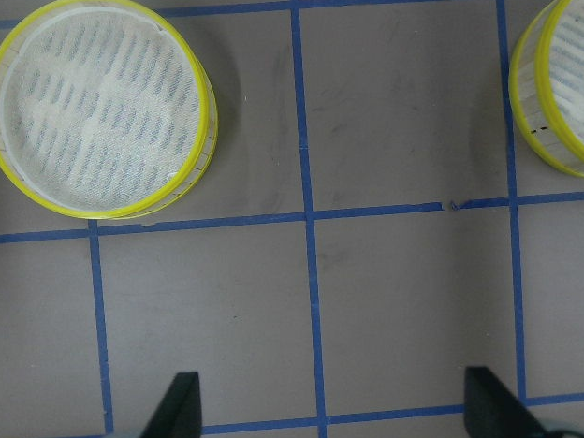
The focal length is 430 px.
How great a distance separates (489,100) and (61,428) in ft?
2.038

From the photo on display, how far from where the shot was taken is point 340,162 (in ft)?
1.613

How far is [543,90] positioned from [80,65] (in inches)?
18.75

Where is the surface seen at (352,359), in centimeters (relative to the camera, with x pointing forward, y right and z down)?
(50.3, 7.0, 16.4)

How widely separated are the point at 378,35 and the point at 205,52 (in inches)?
7.72

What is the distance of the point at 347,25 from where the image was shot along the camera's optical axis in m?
0.485

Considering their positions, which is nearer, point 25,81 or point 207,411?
point 25,81

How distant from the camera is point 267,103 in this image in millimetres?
487

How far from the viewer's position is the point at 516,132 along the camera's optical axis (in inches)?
19.41

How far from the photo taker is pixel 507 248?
499 mm

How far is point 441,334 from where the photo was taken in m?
0.503

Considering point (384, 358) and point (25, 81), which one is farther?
point (384, 358)

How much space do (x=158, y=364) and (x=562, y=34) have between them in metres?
0.582

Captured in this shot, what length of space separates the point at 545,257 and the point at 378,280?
19.8 centimetres

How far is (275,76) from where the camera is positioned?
1.595ft

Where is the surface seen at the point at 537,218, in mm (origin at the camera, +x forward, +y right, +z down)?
(498, 286, -1)

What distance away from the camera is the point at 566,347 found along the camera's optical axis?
0.505 meters

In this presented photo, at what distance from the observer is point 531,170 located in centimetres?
49.5

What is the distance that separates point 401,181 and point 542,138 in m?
0.156

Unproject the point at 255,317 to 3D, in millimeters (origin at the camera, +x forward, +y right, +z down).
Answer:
(499, -41, 114)
